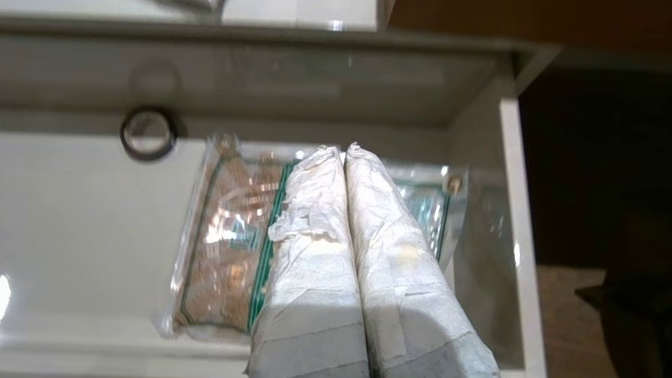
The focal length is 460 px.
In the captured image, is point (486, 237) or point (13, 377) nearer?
point (13, 377)

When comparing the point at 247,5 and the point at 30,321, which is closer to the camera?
the point at 247,5

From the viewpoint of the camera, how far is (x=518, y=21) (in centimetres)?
34.6

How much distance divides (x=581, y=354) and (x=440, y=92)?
27.26 inches

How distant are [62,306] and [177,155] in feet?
0.67

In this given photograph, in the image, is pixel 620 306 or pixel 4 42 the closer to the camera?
pixel 4 42

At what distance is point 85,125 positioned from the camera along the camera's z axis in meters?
0.53

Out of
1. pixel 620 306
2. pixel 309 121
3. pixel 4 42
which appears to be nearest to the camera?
pixel 4 42

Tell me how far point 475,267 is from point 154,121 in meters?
0.39

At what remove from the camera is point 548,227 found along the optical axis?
0.97m

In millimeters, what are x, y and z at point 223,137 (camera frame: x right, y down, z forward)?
(-130, -59, 519)

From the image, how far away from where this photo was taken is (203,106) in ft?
1.69

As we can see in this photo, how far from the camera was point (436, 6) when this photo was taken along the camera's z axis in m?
0.33

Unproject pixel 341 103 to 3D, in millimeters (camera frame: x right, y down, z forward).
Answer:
(5, -93, 501)

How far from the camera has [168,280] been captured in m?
0.49

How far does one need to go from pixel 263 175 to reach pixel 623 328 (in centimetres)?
81.4

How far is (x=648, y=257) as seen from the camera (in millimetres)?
972

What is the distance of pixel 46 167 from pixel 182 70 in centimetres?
22.1

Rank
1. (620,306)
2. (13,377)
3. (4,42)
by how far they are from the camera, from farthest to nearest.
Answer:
(620,306), (4,42), (13,377)

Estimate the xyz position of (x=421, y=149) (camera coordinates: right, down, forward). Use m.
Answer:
(0.099, -0.047, 0.548)

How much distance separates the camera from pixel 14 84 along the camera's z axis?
47.2 centimetres

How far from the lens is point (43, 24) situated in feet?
1.18

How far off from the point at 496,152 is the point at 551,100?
0.74 metres
